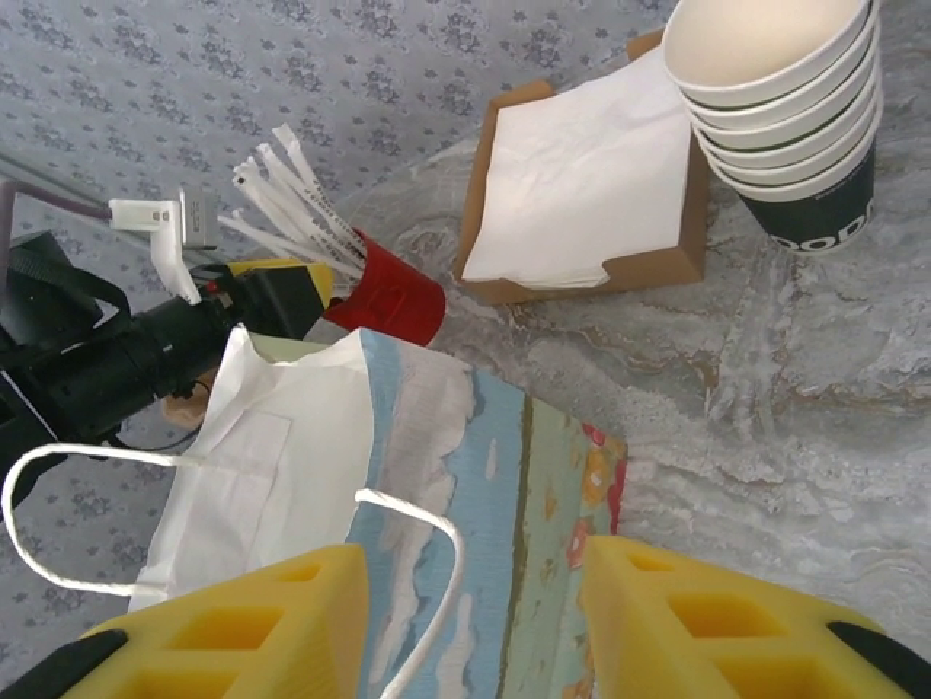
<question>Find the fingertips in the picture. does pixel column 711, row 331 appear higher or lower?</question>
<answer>higher</answer>
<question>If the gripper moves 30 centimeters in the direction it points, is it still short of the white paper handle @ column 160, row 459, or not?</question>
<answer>no</answer>
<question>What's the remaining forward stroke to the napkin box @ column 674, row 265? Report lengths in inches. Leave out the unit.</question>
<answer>13</answer>
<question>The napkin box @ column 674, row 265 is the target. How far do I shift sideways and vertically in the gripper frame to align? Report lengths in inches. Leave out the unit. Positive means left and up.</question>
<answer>(-6, -2)</answer>
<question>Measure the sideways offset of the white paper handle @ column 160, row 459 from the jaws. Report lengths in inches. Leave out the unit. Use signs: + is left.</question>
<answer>+6</answer>
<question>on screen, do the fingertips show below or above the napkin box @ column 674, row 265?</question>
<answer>below</answer>
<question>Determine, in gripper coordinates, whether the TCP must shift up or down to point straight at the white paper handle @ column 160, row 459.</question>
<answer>down</answer>
